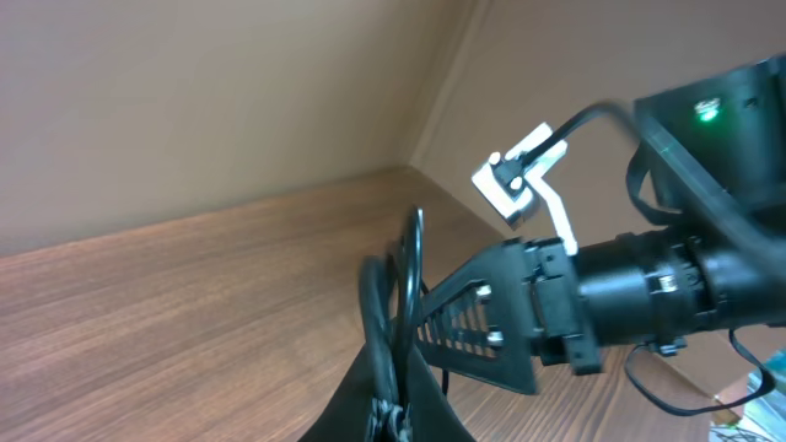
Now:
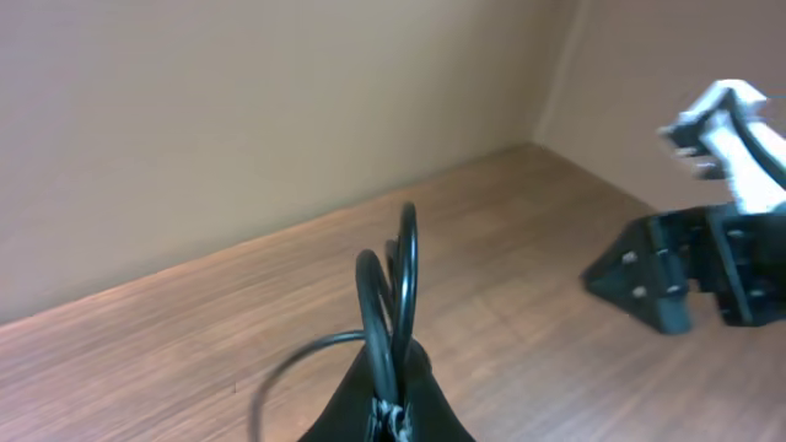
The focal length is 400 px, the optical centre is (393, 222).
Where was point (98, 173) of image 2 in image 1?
out of view
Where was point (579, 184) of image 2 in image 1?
[446, 211]
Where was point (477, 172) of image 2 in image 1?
[354, 188]
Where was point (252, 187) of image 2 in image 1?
[92, 176]
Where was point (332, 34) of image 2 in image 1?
[212, 23]
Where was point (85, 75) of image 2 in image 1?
out of view
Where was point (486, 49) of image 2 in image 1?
[375, 71]
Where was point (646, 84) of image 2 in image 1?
[508, 129]
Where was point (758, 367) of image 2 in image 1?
[568, 381]
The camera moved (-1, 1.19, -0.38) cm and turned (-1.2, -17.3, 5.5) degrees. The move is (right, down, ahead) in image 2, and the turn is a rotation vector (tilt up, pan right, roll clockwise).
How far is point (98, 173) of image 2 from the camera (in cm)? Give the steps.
Same point in image 1: out of view, so can't triangulate
Depth ≈ 48.2 cm
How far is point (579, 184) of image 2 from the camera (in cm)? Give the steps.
Same point in image 1: (446, 211)
Lens distortion: small
Corrected for the turn = (446, 211) rotated by (1.2, 17.3, -5.5) degrees = (576, 189)
Disparity in y = 189 - 184 = 5 px, too small to triangulate
Depth ≈ 85.9 cm
